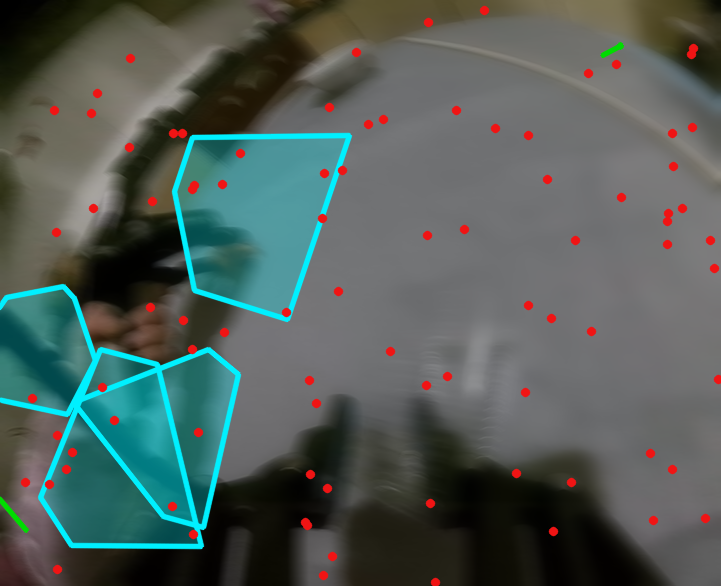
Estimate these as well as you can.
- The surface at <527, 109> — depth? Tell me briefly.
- Close to 7.5 inches.
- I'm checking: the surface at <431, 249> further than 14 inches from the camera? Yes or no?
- no
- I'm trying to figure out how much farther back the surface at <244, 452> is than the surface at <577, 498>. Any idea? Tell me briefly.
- 5.8 inches.
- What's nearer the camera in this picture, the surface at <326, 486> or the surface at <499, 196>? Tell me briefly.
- the surface at <326, 486>
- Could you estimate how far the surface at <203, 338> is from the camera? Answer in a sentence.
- I'd estimate 11.9 inches.
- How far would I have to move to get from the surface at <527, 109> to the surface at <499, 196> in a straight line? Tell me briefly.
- Straight line: 4.1 inches.
